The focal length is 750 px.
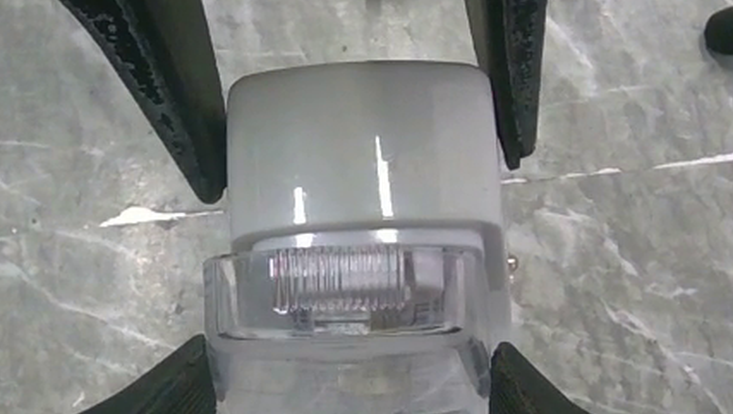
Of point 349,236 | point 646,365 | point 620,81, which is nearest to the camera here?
point 349,236

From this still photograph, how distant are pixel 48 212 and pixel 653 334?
24.9 centimetres

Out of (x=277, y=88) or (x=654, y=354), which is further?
(x=654, y=354)

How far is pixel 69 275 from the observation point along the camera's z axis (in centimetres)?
30.1

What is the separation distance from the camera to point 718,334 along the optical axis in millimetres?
289

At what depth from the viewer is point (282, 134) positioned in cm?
10.4

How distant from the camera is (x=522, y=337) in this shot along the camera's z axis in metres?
0.291

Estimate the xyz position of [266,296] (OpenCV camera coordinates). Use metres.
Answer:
(-0.014, 0.012, 0.103)

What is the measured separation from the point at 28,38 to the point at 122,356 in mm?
146

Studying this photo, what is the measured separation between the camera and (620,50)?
324mm

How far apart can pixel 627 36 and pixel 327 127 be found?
26.0cm

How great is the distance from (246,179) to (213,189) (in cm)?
2.2

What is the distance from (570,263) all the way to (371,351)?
0.208m

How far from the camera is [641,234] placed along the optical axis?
30.1cm

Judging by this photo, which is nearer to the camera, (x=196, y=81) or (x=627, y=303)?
(x=196, y=81)

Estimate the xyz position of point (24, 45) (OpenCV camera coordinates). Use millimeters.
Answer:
(-148, -69, 330)

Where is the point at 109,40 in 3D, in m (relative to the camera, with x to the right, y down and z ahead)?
(-0.034, -0.021, 0.099)

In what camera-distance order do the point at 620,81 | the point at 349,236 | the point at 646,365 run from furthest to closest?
the point at 620,81
the point at 646,365
the point at 349,236

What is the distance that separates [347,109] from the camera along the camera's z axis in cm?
10.4

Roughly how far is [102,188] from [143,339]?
0.216 ft

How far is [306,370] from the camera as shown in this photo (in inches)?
4.56

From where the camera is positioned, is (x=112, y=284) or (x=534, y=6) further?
(x=112, y=284)

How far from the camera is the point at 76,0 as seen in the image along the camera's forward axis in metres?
0.094
